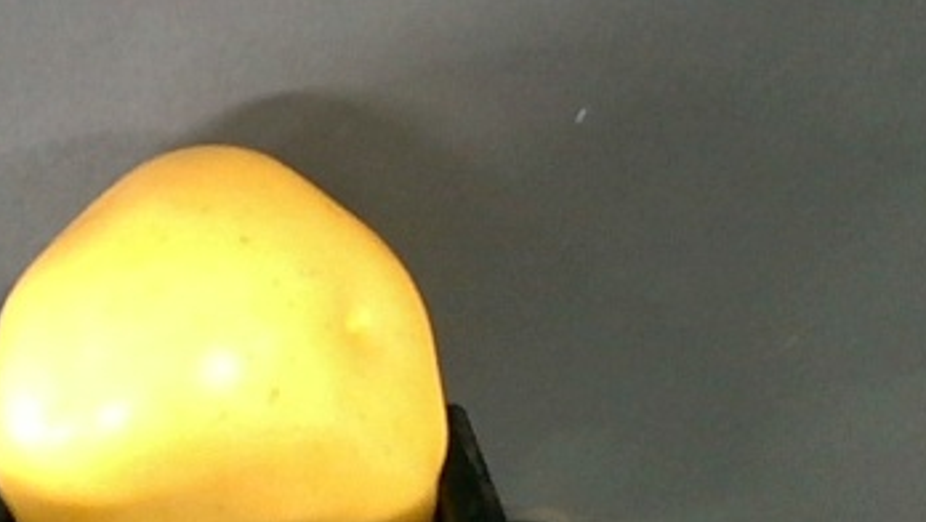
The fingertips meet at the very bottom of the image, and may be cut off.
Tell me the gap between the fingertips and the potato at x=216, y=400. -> 6 centimeters
